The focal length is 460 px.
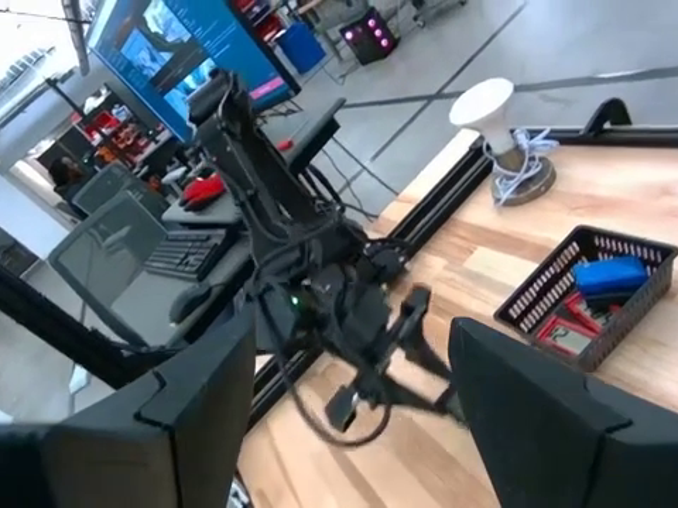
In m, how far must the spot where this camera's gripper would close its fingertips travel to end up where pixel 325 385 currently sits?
0.626

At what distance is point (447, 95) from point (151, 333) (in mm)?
2961

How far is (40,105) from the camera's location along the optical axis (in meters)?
4.380

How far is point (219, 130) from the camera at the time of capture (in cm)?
54.4

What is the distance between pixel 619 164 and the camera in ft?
2.186

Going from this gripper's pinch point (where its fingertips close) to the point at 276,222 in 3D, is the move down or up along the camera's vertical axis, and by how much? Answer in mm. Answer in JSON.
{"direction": "up", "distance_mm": 57}

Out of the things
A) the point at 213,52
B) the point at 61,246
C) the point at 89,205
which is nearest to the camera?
the point at 213,52

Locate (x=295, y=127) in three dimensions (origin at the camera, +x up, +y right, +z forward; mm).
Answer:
(357, -123, 1293)

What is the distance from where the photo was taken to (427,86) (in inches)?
145.84

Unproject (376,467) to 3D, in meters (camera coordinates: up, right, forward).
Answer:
(-0.257, 0.044, 0.553)

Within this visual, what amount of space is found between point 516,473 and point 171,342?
1.012 meters

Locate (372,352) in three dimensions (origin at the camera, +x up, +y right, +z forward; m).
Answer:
(-0.102, 0.034, 0.483)

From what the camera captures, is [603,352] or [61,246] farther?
[61,246]

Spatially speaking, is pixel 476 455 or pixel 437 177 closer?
pixel 476 455

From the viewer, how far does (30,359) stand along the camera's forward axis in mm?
4332

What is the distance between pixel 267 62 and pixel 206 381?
0.976m

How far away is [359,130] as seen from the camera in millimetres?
3940

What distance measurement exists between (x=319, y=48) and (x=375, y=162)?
112.32 inches

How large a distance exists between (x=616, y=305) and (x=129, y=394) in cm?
54.6

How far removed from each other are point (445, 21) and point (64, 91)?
389.5 cm

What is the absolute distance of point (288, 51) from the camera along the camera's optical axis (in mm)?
5341

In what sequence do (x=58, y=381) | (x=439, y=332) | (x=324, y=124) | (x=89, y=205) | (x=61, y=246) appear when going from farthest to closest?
(x=58, y=381) > (x=89, y=205) > (x=61, y=246) > (x=324, y=124) > (x=439, y=332)

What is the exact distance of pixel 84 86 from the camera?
4.474 metres

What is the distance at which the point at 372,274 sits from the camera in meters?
0.774

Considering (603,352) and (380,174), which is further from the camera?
(380,174)

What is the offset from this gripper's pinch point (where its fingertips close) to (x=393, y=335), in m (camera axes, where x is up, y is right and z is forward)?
(-0.069, 0.054, 0.395)

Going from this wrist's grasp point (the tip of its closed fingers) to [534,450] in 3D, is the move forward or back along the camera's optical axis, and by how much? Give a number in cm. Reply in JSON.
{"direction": "back", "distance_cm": 3.5}
